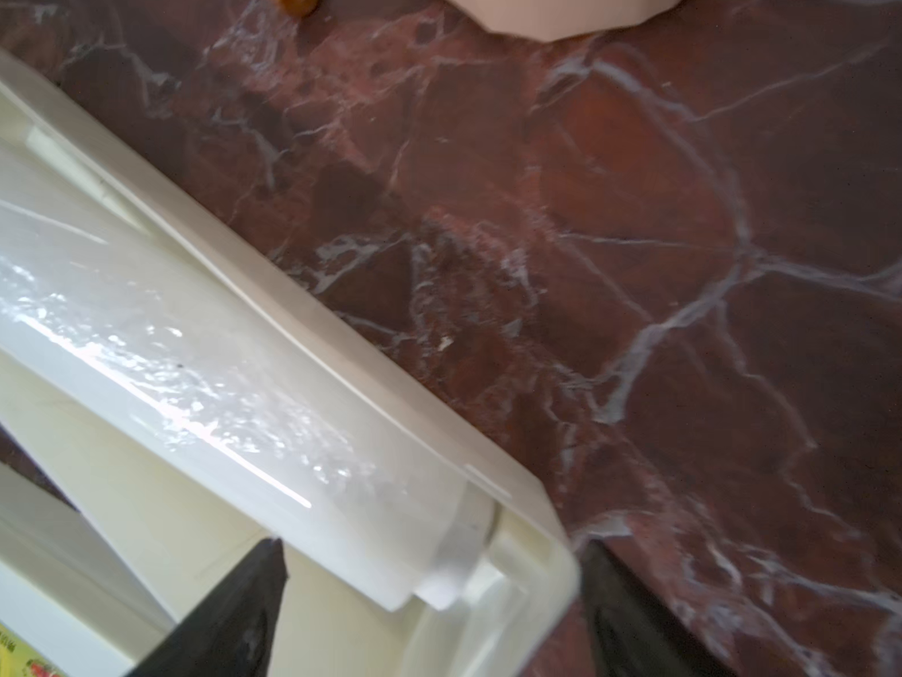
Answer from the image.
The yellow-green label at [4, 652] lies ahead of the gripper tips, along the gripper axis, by 1.0 in.
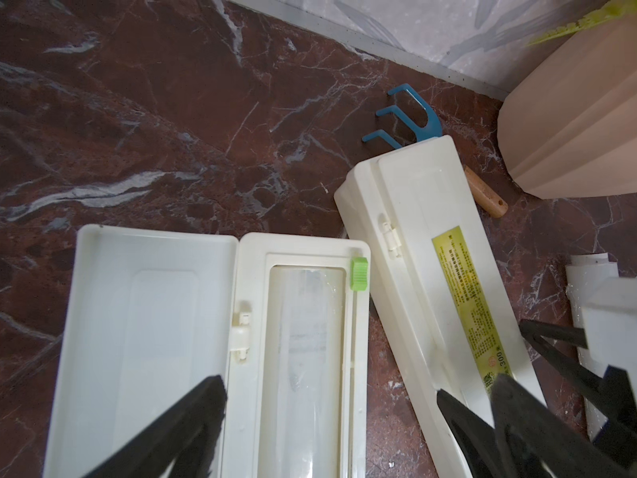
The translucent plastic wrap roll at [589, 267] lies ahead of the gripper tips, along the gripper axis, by 9.3 in.
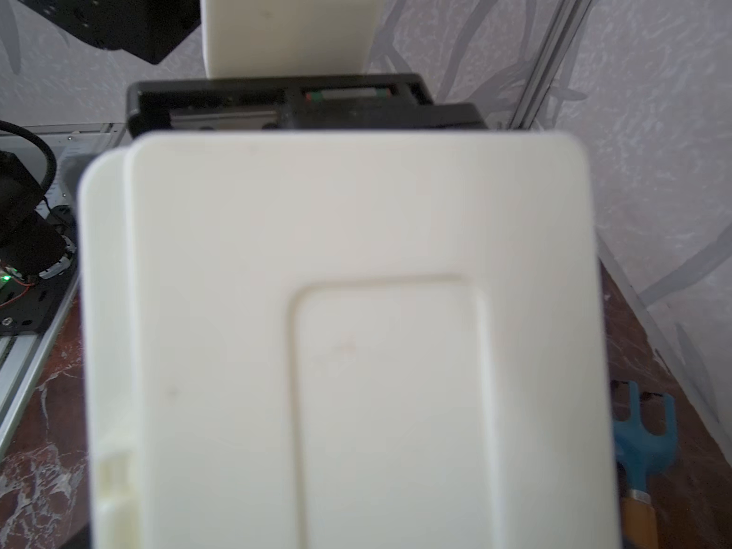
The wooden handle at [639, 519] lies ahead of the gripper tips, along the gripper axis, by 3.8 in.
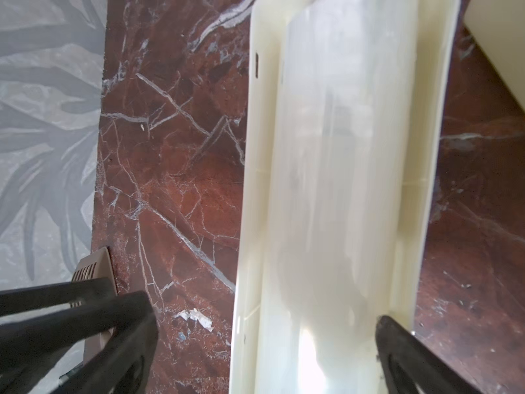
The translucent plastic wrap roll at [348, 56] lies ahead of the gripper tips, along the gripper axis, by 2.0 in.
